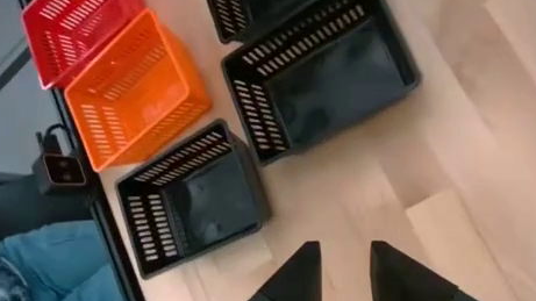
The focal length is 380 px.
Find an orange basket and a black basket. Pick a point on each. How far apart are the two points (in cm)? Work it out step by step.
Orange basket: pixel (136, 97), depth: about 47.0 cm
Black basket: pixel (328, 69), depth: about 37.6 cm
Offset in the image plane: about 23.7 cm
Depth offset = 47.0 - 37.6 = 9.4 cm
Straight-line distance = sqrt(offset in the image plane^2 + depth offset^2) = sqrt(23.7^2 + 9.4^2) = 25.5 cm
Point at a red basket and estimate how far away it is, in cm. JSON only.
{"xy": [74, 18], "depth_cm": 49.7}
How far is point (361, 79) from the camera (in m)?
0.364
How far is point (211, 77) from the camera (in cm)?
43.3
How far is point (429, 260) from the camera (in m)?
0.343
